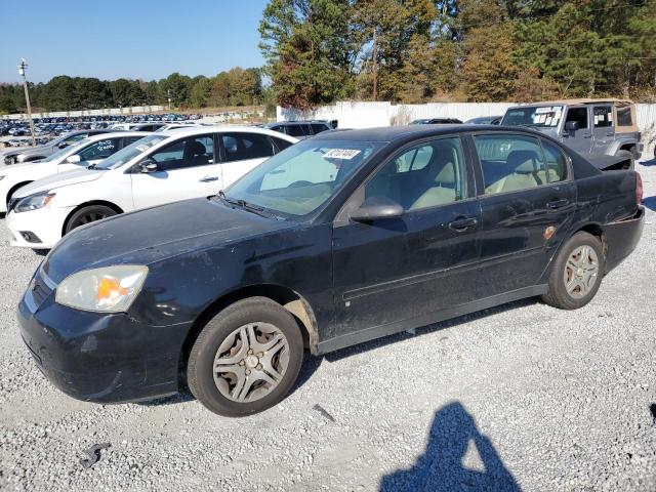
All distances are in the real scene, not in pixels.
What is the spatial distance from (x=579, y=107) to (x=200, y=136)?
27.7 ft

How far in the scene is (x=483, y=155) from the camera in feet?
12.7

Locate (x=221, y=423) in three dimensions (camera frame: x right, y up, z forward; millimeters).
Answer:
(-614, -1030, 2939)

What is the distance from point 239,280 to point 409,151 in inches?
62.3

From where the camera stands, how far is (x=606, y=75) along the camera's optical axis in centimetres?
3606

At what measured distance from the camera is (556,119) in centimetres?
1080

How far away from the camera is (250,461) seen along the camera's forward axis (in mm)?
2605

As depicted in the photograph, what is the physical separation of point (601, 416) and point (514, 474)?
2.69ft

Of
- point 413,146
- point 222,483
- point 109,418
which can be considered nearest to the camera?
point 222,483

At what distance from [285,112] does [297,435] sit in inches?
1891

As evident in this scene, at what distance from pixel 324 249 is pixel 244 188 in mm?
1265

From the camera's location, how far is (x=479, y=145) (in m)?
3.88

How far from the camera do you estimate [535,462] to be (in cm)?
255

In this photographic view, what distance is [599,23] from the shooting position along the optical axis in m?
36.0

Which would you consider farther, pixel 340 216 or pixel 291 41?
pixel 291 41

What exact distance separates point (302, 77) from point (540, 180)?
4375cm

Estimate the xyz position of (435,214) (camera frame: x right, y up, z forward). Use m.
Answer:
(0.74, 0.21, 3.49)

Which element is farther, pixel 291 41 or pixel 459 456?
pixel 291 41

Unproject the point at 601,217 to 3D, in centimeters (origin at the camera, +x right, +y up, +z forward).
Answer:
(237, 24, 441)

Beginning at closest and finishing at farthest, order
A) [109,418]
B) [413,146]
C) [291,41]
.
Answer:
[109,418]
[413,146]
[291,41]

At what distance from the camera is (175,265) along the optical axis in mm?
2740

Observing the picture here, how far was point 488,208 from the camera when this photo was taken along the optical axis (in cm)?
372

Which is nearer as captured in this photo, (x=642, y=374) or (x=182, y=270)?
(x=182, y=270)
